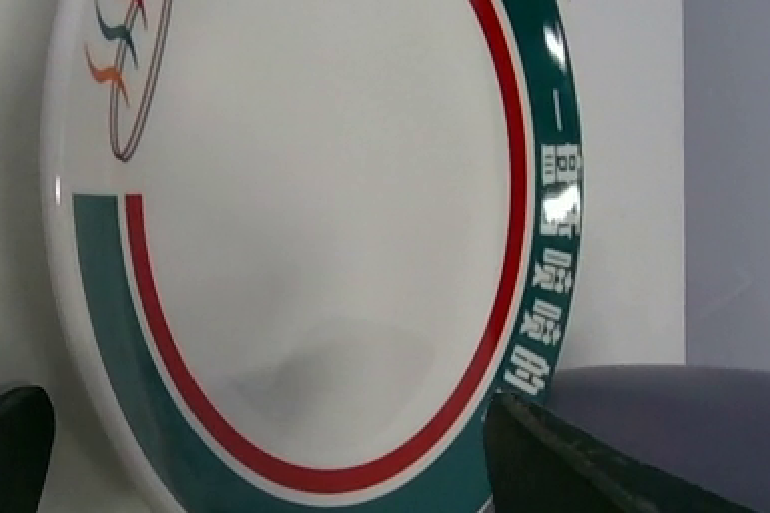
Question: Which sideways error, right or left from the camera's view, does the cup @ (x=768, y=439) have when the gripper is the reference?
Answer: right

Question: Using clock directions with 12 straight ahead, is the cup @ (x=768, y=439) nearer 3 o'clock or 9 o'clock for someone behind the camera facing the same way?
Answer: 3 o'clock

